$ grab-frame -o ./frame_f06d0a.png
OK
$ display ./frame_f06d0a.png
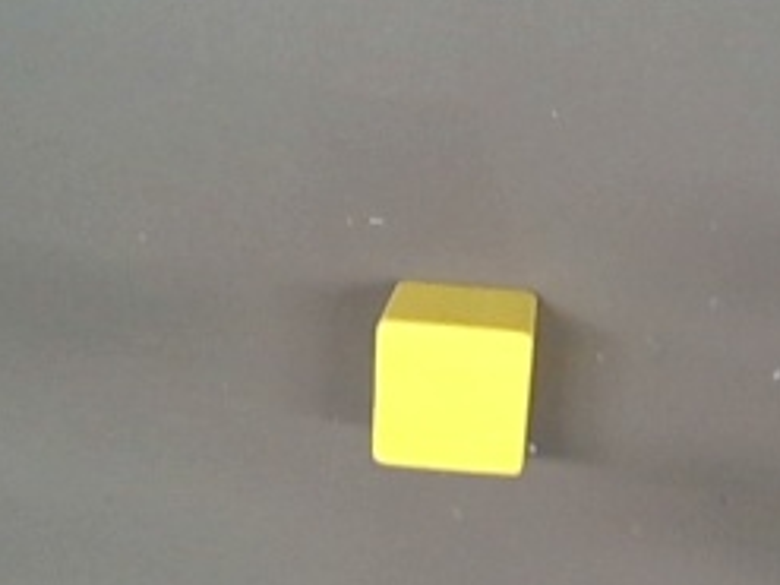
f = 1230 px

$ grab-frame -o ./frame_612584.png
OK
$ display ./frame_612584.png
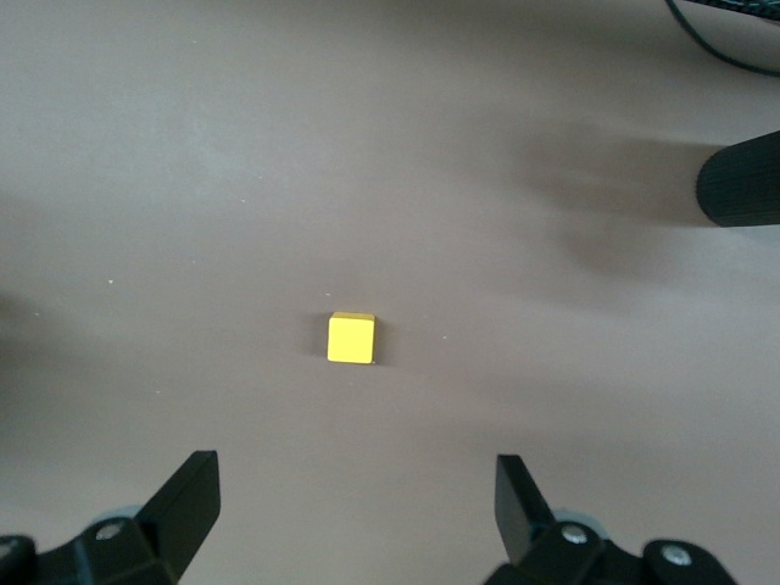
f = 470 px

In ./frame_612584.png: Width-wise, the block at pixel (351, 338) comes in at 5.5 centimetres.
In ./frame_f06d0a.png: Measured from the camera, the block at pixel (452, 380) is 39.0 centimetres away.
